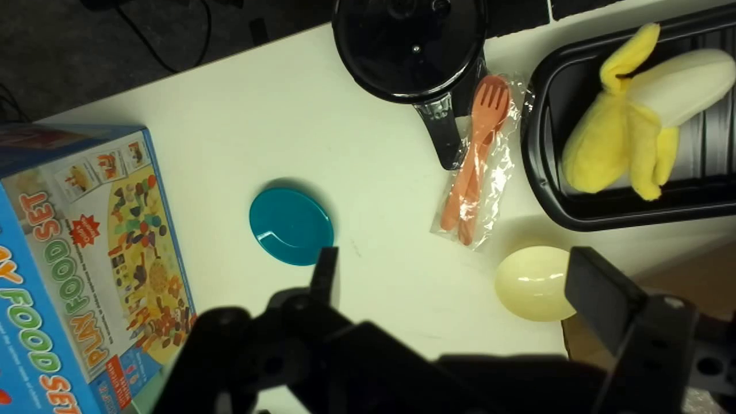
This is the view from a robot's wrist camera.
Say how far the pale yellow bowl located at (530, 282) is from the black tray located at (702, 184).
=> Around 6.3 inches.
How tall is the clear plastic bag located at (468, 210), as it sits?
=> Around 0.9 inches.
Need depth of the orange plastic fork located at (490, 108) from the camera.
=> Around 13.5 inches.
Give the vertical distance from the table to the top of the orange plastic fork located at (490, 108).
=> Around 0.9 inches.
